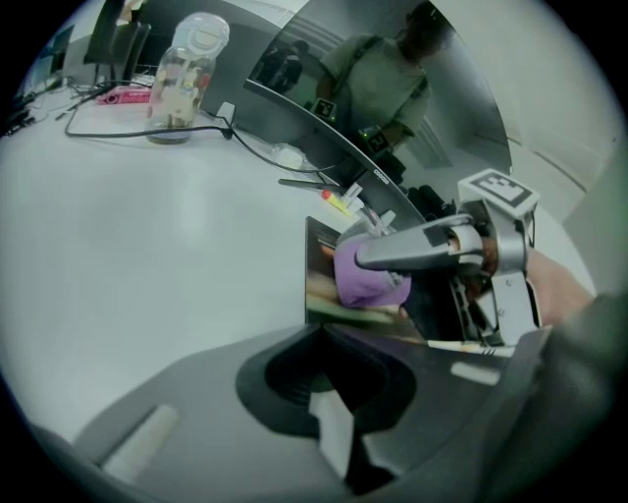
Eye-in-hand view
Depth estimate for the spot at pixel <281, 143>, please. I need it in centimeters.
approximately 27.6 centimeters
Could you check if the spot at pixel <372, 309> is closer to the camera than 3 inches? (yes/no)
no
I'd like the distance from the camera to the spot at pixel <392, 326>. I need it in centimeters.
approximately 17.0 centimeters
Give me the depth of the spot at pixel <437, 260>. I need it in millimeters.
approximately 92 millimeters
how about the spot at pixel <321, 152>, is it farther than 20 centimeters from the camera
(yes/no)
yes
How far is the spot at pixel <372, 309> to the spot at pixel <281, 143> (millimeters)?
approximately 356 millimeters
